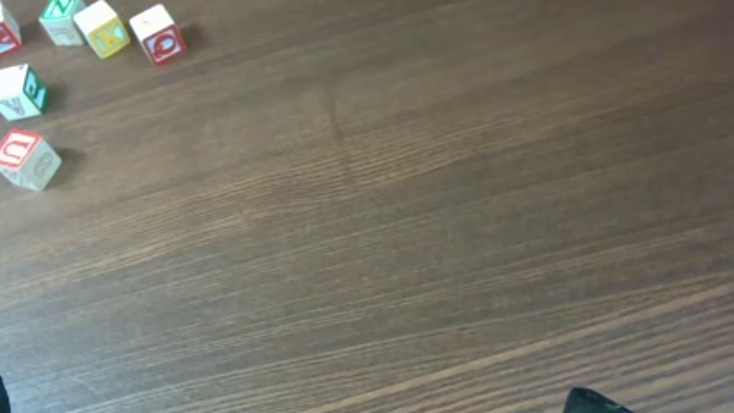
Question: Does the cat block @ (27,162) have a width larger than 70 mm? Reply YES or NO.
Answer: NO

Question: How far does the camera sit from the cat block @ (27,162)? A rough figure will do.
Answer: around 399 mm

